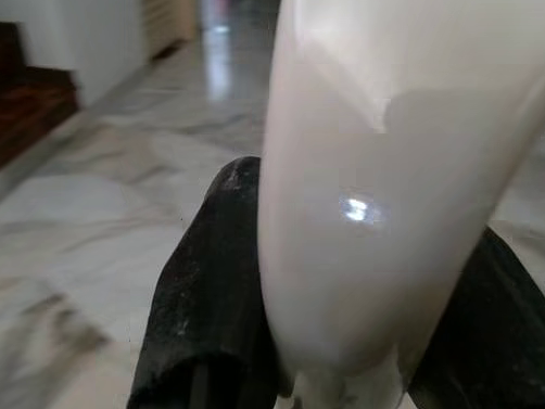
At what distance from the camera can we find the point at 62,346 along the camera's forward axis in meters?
0.919

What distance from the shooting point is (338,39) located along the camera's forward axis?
0.195 ft

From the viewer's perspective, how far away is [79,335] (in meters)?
0.938

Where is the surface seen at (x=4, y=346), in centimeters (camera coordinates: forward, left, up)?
(91.8, 55.5, -29.4)

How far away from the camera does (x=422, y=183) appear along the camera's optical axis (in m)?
0.065

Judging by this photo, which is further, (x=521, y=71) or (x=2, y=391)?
(x=2, y=391)

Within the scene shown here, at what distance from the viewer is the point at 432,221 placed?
0.222ft

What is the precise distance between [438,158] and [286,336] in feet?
0.114

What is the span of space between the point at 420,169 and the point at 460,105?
0.036ft

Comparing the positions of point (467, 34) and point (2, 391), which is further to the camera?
point (2, 391)

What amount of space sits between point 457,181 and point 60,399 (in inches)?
37.99

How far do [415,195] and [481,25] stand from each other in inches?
1.00

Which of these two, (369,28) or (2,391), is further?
(2,391)

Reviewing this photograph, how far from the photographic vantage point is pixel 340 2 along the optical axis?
0.059m

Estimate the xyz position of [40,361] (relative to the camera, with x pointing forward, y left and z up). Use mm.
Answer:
(895, 468, -317)

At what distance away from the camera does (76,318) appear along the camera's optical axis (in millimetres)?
971

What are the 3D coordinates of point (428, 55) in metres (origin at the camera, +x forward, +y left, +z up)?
(0.056, -0.020, 0.019)

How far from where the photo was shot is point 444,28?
0.174 ft

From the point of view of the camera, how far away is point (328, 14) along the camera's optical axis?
60 mm
